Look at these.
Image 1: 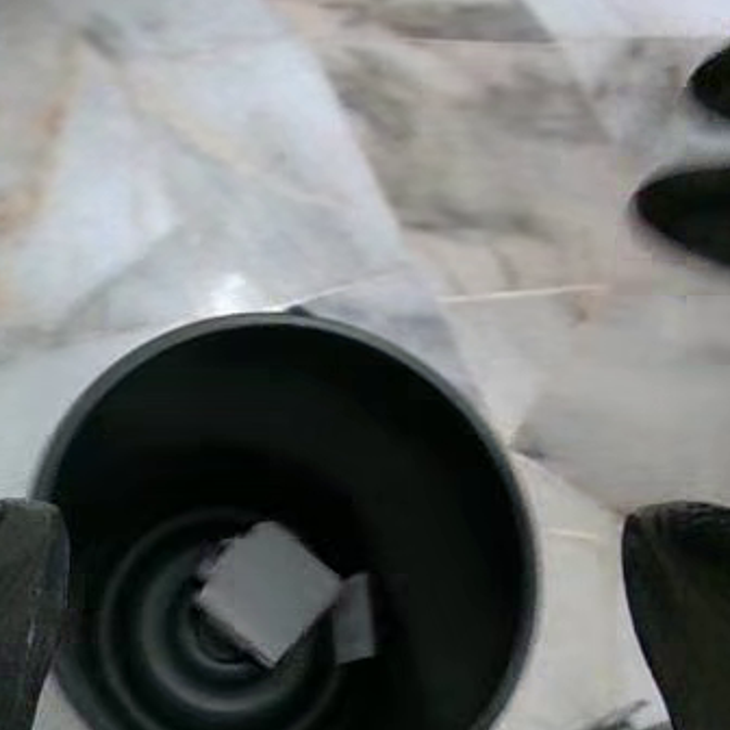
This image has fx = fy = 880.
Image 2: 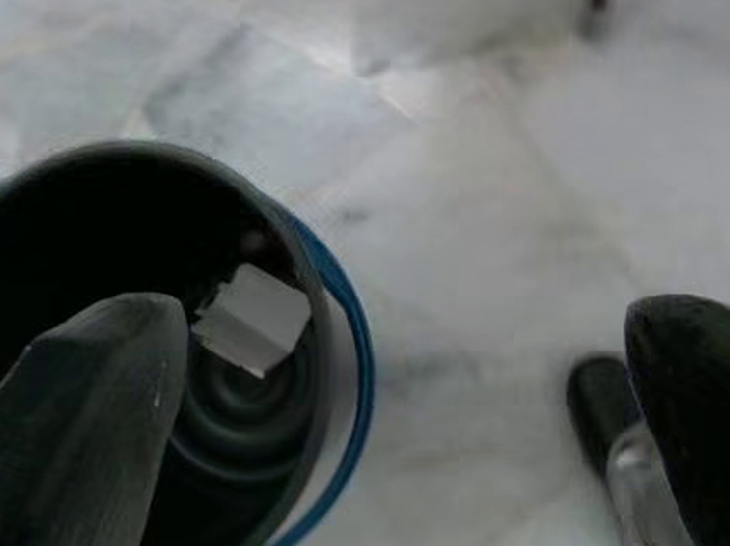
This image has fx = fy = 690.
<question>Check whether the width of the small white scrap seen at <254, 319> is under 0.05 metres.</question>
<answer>no</answer>
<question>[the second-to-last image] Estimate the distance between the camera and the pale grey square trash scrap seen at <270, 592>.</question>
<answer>around 0.752 metres</answer>
